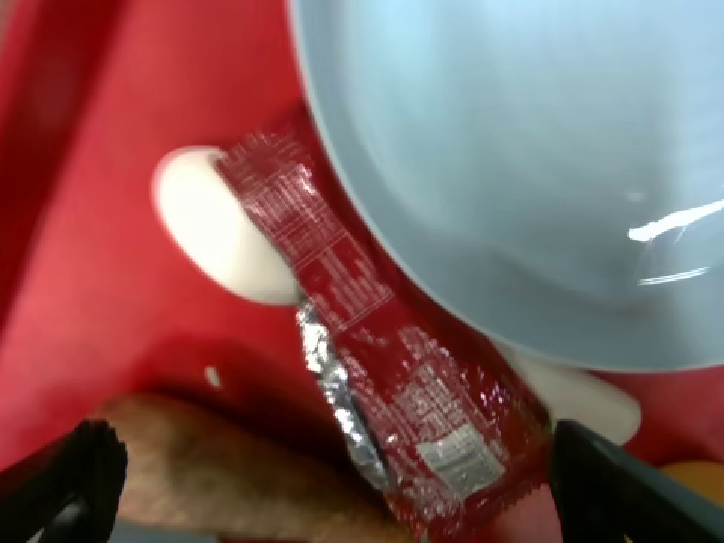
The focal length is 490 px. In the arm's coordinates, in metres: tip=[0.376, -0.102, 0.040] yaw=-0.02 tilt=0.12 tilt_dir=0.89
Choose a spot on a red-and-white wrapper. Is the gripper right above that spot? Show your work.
Red-and-white wrapper: at (379, 362)
Spot straight below the gripper: (322, 366)
Offset right in the picture ≈ 0.014 m
Offset up in the picture ≈ 0.002 m
Picture right, in the arm's axes = (cos(yaw), sin(yaw)) = (cos(-0.02), sin(-0.02)) = (1.000, -0.020)
Picture up, in the arm's axes = (-sin(yaw), cos(yaw)) = (0.020, 1.000)
Move = offset right × picture right + offset up × picture up = 0.014 × (1.000, -0.020) + 0.002 × (0.020, 1.000) = (0.014, 0.002) m
New position = tip + move = (0.376, -0.102) + (0.014, 0.002) = (0.390, -0.100) m
Length of the move = √(0.014² + 0.002²) = 0.014 m
Lined up (within 0.02 m)? 0.014 < 0.02, so yes
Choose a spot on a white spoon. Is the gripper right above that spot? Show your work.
White spoon: at (222, 240)
Spot straight below the gripper: (322, 366)
Offset right in the picture ≈ -0.024 m
Offset up in the picture ≈ 0.030 m
Picture right, in the arm's axes = (cos(yaw), sin(yaw)) = (cos(-0.02), sin(-0.02)) = (1.000, -0.020)
Picture up, in the arm's axes = (-sin(yaw), cos(yaw)) = (0.020, 1.000)
Move = offset right × picture right + offset up × picture up = -0.024 × (1.000, -0.020) + 0.030 × (0.020, 1.000) = (-0.023, 0.030) m
New position = tip + move = (0.376, -0.102) + (-0.023, 0.030) = (0.353, -0.072) m
Length of the move = √((-0.023)² + 0.030²) = 0.038 m
Lined up (within 0.02 m)? 0.038 ≥ 0.02, so no
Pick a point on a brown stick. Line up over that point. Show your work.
Brown stick: at (230, 468)
Spot straight below the gripper: (322, 366)
Offset right in the picture ≈ -0.024 m
Offset up in the picture ≈ -0.030 m
Picture right, in the arm's axes = (cos(yaw), sin(yaw)) = (cos(-0.02), sin(-0.02)) = (1.000, -0.020)
Picture up, in the arm's axes = (-sin(yaw), cos(yaw)) = (0.020, 1.000)
Move = offset right × picture right + offset up × picture up = -0.024 × (1.000, -0.020) + (-0.030) × (0.020, 1.000) = (-0.025, -0.030) m
New position = tip + move = (0.376, -0.102) + (-0.025, -0.030) = (0.351, -0.132) m
Length of the move = √((-0.025)² + (-0.030)²) = 0.039 m
Lined up before moving (within 0.02 m)? 0.039 ≥ 0.02, so no
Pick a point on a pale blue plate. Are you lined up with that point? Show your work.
Pale blue plate: at (561, 166)
Spot straight below the gripper: (322, 366)
Offset right in the picture ≈ 0.062 m
Offset up in the picture ≈ 0.048 m
Picture right, in the arm's axes = (cos(yaw), sin(yaw)) = (cos(-0.02), sin(-0.02)) = (1.000, -0.020)
Picture up, in the arm's axes = (-sin(yaw), cos(yaw)) = (0.020, 1.000)
Move = offset right × picture right + offset up × picture up = 0.062 × (1.000, -0.020) + 0.048 × (0.020, 1.000) = (0.063, 0.047) m
New position = tip + move = (0.376, -0.102) + (0.063, 0.047) = (0.439, -0.055) m
Length of the move = √(0.063² + 0.047²) = 0.079 m
Lined up (within 0.02 m)? 0.079 ≥ 0.02, so no
